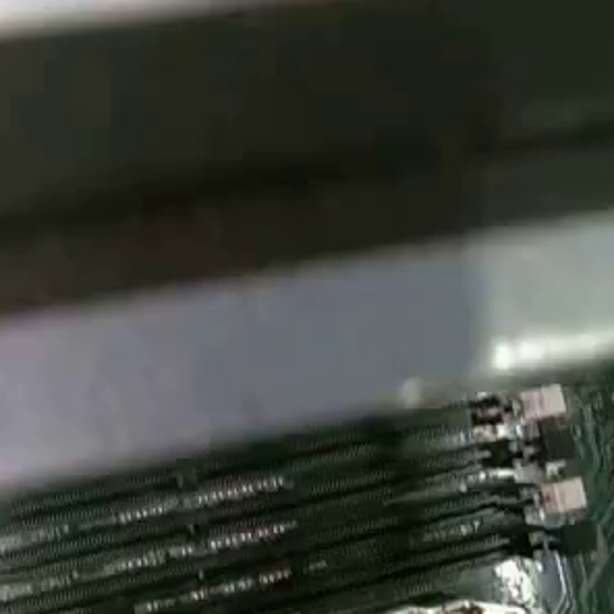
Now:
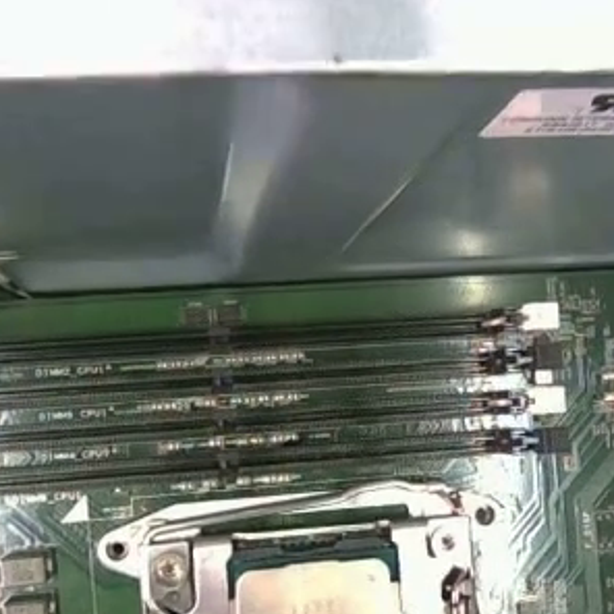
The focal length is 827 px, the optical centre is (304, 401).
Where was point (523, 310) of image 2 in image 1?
[522, 396]
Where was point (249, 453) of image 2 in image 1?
[239, 599]
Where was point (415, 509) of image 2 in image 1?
out of view
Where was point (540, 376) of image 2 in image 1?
[552, 468]
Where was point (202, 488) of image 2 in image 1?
out of view
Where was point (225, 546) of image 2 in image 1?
out of view
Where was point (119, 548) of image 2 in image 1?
out of view
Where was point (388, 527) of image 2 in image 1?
out of view
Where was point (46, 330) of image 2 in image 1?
out of view
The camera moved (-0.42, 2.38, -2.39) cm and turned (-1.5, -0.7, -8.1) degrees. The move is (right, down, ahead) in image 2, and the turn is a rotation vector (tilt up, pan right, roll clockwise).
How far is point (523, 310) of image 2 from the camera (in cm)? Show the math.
Same point in image 1: (522, 396)
Lens distortion: small
With the camera's turn undone = (522, 396) rotated by (1.5, 0.7, 8.1) degrees = (533, 406)
Disparity in y = 406 − 310 = 96 px
Pixels from centre = 406 − 401 = 5 px
Depth = (focal length × move down − pixels from centre × move ahead) / disparity = (827 × 2.38 − 5 × (-2.39)) / 96 = (1968.26 − (-11.95)) / 96 = 1980.21 / 96 = 20.6 cm
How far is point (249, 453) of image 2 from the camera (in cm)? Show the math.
Same point in image 1: (239, 599)
Lens distortion: small
With the camera's turn undone = (239, 599) rotated by (1.5, 0.7, 8.1) degrees = (224, 566)
Disparity in y = 566 − 453 = 113 px
Pixels from centre = 566 − 401 = 165 px
Depth = (focal length × move down − pixels from centre × move ahead) / disparity = (827 × 2.38 − 165 × (-2.39)) / 113 = (1968.26 − (-394.35)) / 113 = 2362.61 / 113 = 20.9 cm
